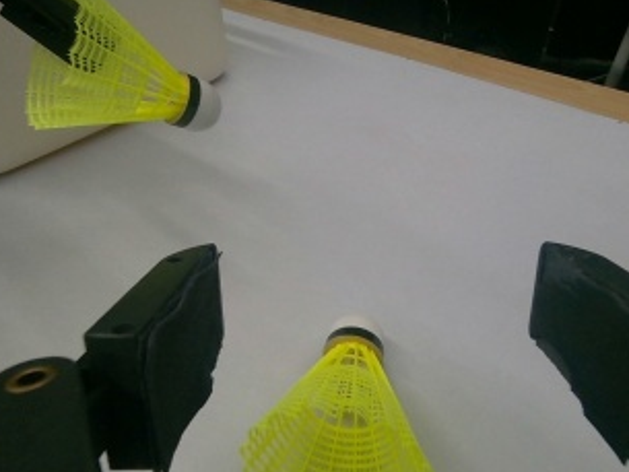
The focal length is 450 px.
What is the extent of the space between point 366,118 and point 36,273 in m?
0.26

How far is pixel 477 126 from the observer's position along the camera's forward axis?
349mm

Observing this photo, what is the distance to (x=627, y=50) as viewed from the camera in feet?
4.34

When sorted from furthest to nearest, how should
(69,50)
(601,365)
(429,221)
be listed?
(429,221)
(69,50)
(601,365)

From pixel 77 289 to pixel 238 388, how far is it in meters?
0.12

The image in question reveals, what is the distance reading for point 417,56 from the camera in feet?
1.59

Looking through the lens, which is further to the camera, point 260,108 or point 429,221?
point 260,108

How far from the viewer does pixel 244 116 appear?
381 millimetres

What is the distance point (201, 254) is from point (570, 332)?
0.07 m

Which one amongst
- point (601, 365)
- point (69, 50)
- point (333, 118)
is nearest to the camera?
point (601, 365)

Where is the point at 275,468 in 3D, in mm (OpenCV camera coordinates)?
(-15, 88, 168)

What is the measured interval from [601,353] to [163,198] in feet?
0.92

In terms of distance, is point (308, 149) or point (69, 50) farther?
point (308, 149)

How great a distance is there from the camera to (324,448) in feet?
0.58

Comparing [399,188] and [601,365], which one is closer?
[601,365]

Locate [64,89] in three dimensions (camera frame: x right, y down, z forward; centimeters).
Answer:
(-10.4, -6.1, 19.3)

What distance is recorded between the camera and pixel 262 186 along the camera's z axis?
0.31 meters

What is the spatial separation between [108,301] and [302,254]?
108 millimetres

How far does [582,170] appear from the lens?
30.3cm

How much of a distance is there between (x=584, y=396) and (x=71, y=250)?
27.9cm

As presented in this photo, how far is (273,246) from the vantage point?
0.882ft

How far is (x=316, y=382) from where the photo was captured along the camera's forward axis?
0.530ft

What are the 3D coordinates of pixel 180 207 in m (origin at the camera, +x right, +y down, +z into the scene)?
(-0.088, -0.019, 0.300)
